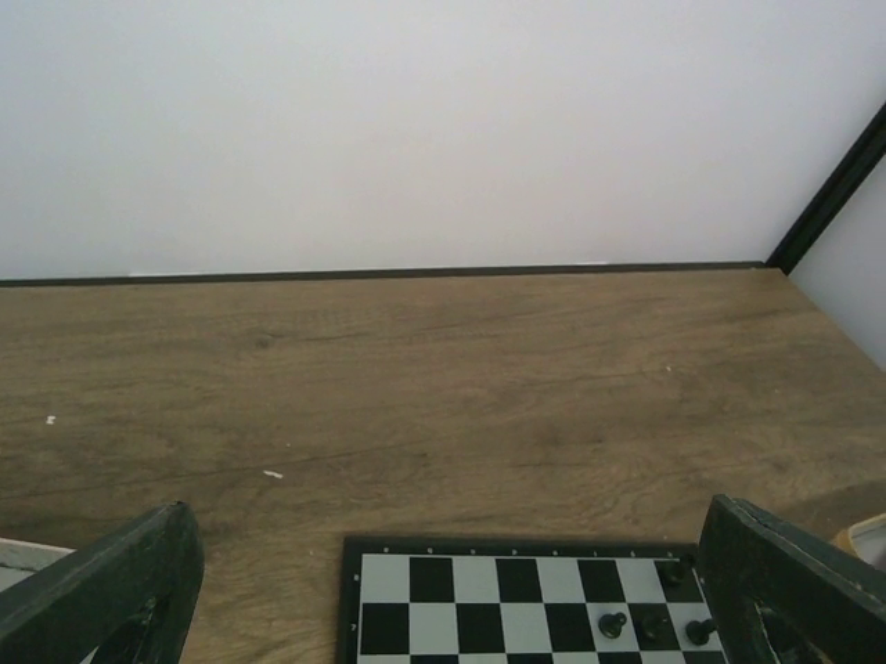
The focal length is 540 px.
So is the black pawn at <611, 623> left of the fingers, or right of them?
Right
What side-to-side motion aligns the claw with the board at <422, 601>?
Left 0.7 in
Ignoring left-right and up-down, how far ahead of the fingers along the tool axis is the board at <422, 601>?
7.3 in
